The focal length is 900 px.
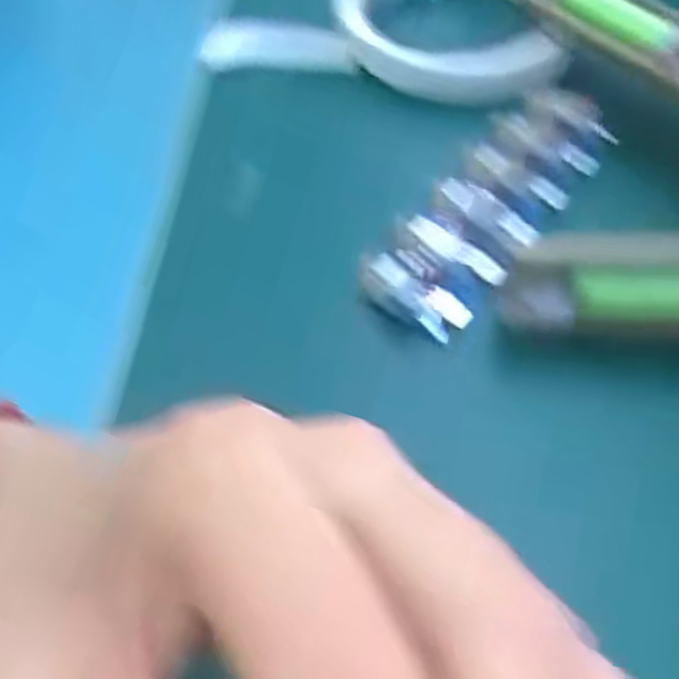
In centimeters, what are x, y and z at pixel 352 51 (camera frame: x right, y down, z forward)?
(0.5, -11.6, 36.4)

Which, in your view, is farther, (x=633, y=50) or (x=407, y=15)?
(x=407, y=15)

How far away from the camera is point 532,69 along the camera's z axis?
342 millimetres

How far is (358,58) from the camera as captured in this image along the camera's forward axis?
0.36 m

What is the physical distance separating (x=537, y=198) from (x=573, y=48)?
0.215 ft

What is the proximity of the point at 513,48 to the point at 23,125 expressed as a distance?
1284 millimetres

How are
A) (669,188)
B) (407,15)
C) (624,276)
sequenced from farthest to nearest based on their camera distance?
(407,15) > (669,188) > (624,276)

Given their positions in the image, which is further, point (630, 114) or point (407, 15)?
point (407, 15)

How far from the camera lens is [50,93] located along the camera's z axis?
4.760ft

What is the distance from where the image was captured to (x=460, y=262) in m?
0.30

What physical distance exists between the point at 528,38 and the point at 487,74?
21mm

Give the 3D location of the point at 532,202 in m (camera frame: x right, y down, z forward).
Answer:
(0.069, -0.049, 0.323)

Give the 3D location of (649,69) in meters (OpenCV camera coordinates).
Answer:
(0.111, -0.097, 0.323)

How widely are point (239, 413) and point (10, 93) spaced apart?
58.27 inches

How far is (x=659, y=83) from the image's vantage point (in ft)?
1.04

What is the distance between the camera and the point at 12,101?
1.46m

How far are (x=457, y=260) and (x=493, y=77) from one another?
90 mm

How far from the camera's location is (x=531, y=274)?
275 mm

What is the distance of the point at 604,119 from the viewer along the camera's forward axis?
1.093 feet

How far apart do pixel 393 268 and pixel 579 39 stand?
0.413ft

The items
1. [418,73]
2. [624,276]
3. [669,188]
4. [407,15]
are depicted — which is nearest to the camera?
[624,276]

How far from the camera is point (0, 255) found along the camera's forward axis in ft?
5.12

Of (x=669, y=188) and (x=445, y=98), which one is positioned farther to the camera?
(x=445, y=98)
